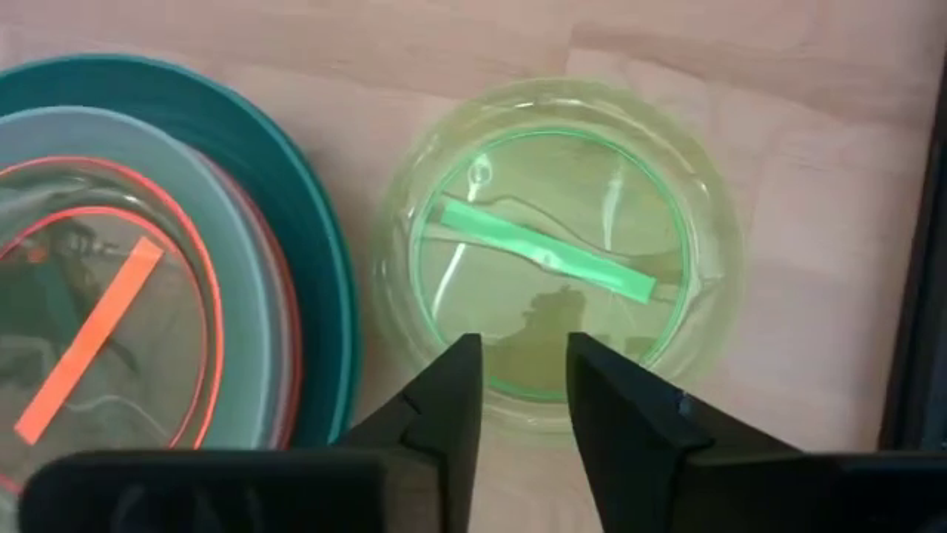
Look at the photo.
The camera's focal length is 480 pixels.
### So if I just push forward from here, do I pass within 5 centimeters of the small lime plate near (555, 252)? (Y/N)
Y.

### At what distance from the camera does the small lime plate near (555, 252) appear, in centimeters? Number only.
21.5

